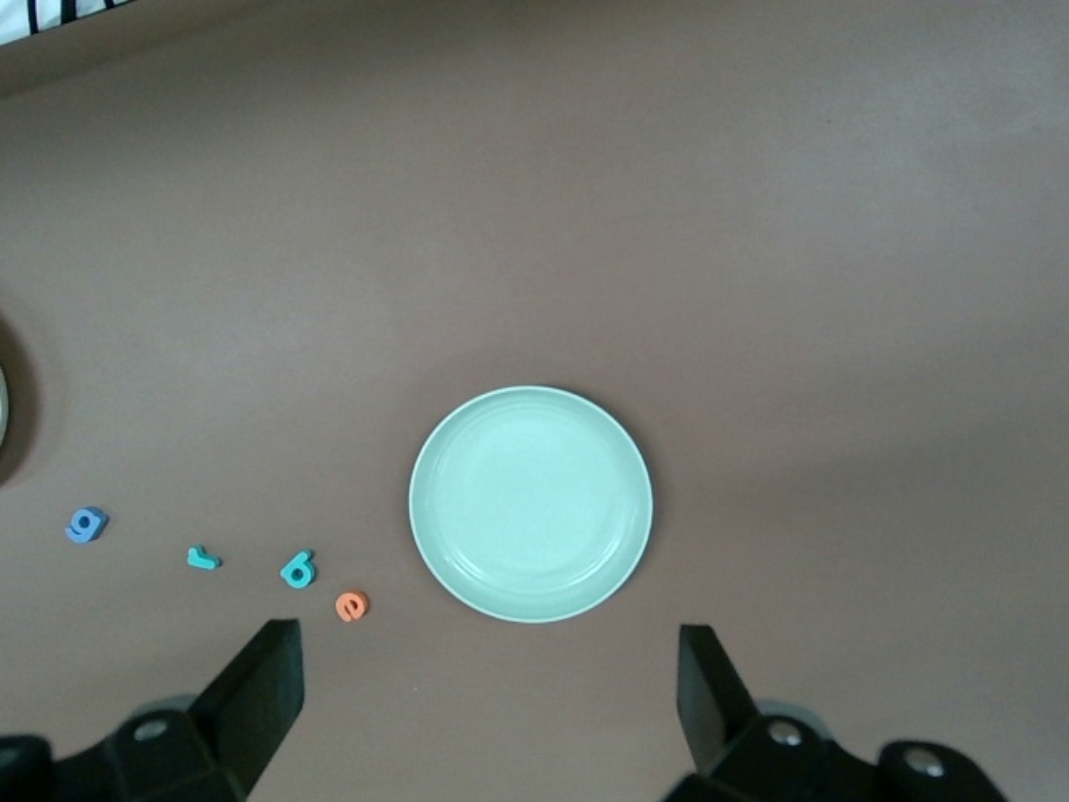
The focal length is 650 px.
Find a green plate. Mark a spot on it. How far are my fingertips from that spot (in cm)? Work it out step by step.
Where the fingertips would meet: pixel (496, 639), depth: about 16.4 cm
Green plate: pixel (528, 492), depth: about 54.5 cm
Ahead = object depth - fingertip depth = 54.5 - 16.4 = 38.1 cm
Right of the fingertips: about 0.2 cm
Down from the fingertips: about 1.5 cm
Distance = sqrt(ahead^2 + right^2 + down^2) = sqrt(38.1^2 + 0.2^2 + 1.5^2) = 38.1 cm
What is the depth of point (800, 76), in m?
0.497
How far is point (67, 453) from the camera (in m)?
0.571
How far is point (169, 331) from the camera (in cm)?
55.1
